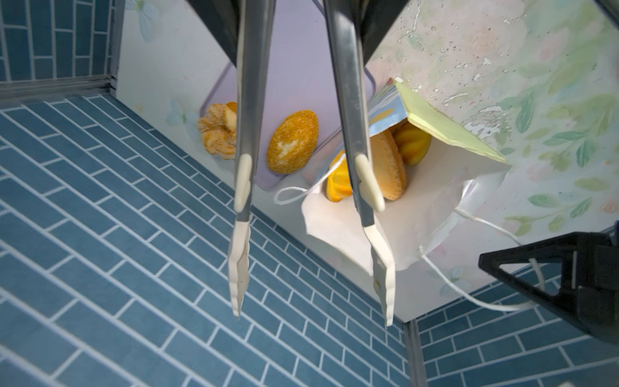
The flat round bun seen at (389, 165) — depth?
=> approximately 378 mm
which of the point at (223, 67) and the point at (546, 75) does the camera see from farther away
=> the point at (223, 67)
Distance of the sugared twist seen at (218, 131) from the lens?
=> approximately 525 mm
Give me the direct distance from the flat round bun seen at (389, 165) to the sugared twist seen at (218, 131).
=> approximately 393 mm
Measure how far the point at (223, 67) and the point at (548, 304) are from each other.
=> approximately 615 mm
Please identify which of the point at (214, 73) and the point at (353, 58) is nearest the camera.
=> the point at (353, 58)
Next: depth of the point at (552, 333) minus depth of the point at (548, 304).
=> approximately 317 mm
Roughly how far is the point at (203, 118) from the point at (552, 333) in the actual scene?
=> approximately 883 mm
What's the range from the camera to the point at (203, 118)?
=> approximately 497 mm
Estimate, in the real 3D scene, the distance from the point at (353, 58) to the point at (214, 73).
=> approximately 563 mm
